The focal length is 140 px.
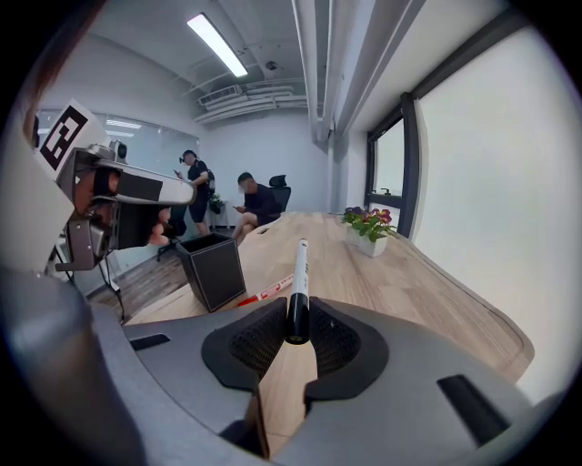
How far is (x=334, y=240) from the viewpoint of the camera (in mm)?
560

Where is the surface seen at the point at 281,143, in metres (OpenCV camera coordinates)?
(-0.336, -1.859, 2.589)

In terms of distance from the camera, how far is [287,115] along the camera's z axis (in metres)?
2.382

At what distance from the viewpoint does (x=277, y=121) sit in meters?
2.448

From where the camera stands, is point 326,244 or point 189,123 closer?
point 326,244

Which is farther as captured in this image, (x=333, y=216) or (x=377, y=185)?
(x=377, y=185)

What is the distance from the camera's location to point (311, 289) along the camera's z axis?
0.900ft

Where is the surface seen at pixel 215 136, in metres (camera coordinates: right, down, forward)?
(-1.989, -2.336, 2.663)

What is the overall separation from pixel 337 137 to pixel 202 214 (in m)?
2.720

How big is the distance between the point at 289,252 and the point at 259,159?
2929mm

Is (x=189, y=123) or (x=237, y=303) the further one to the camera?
(x=189, y=123)

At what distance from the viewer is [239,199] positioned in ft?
10.076

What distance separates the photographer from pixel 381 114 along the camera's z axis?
98.7 cm

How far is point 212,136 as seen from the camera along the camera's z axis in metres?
2.677

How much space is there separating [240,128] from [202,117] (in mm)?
926

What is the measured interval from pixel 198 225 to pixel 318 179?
2422mm

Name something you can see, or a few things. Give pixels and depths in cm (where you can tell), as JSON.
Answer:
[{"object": "pen holder", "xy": [211, 269], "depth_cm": 19.7}, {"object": "white marker", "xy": [299, 278]}, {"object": "red marker", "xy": [269, 290], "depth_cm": 25.1}]

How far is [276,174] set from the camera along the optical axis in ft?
9.169
